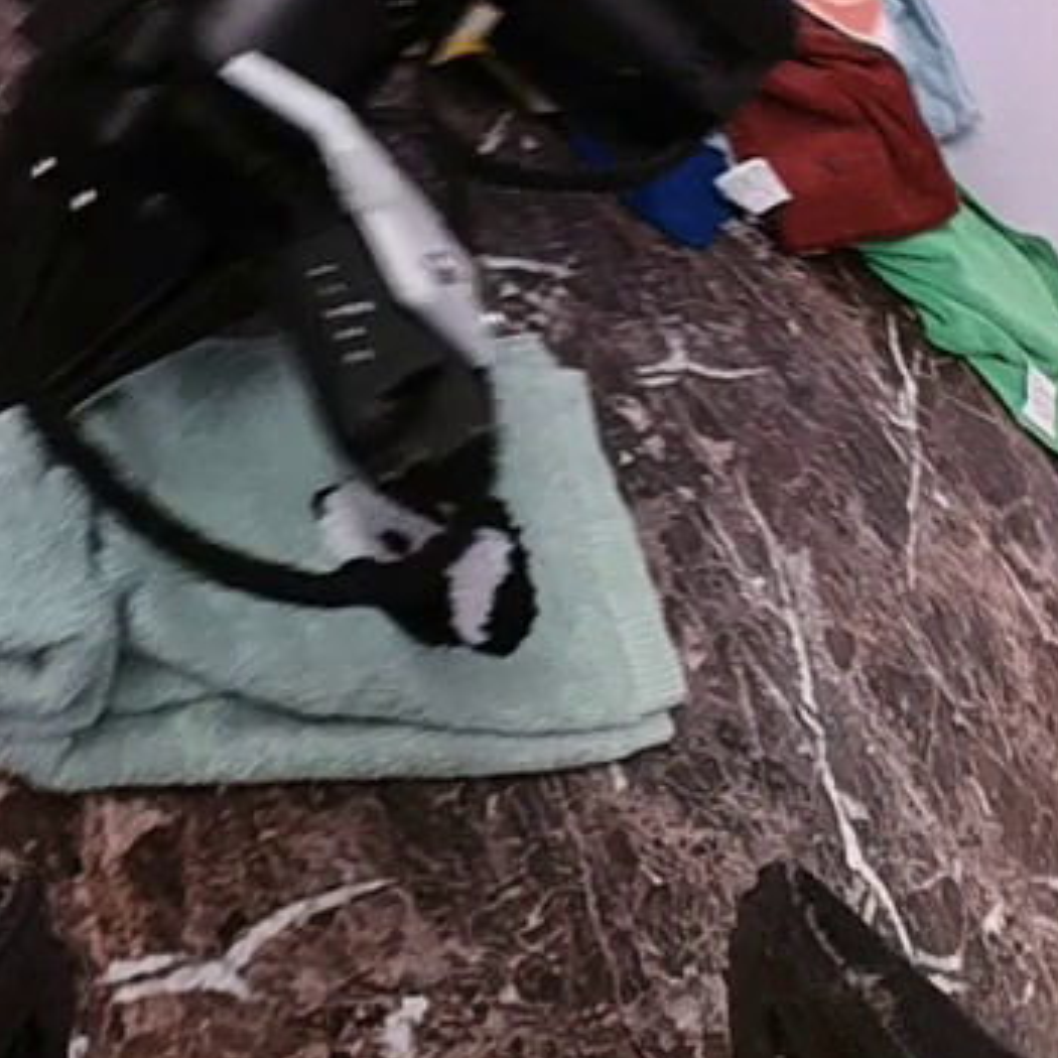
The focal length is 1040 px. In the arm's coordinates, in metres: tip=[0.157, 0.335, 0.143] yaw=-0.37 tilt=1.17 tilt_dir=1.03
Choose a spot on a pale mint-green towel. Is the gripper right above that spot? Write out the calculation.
Pale mint-green towel: pixel (77, 663)
Where the gripper would land: (155, 1020)
Offset right in the image ≈ -0.030 m
Offset up in the image ≈ 0.060 m
Image right, in the arm's axes = (cos(yaw), sin(yaw)) = (cos(-0.37), sin(-0.37)) = (0.932, -0.362)
Image up, in the arm's axes = (-sin(yaw), cos(yaw)) = (0.362, 0.932)
Move = offset right × image right + offset up × image up = -0.030 × (0.932, -0.362) + 0.060 × (0.362, 0.932) = (-0.006, 0.067) m
Goal = tip + move = (0.157, 0.335) + (-0.006, 0.067) = (0.151, 0.402) m
Length of the move = √((-0.006)² + 0.067²) = 0.067 m
Lined up (within 0.02 m)? 0.067 ≥ 0.02, so no
